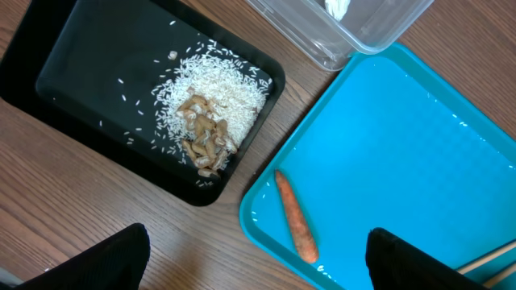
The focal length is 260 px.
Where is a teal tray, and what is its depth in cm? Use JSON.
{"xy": [395, 158], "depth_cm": 34.0}
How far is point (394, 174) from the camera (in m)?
0.34
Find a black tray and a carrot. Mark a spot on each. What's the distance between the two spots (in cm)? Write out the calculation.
Black tray: at (60, 103), depth ≈ 31.5 cm
Carrot: at (300, 229), depth ≈ 32.1 cm
Gap across the image ≈ 33.1 cm
Depth gap = 32.1 - 31.5 = 0.6 cm
Distance = √(gap across the image² + depth gap²) = √(33.1² + 0.6²) = 33.1 cm
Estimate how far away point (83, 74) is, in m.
0.31
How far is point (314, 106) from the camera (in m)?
0.31
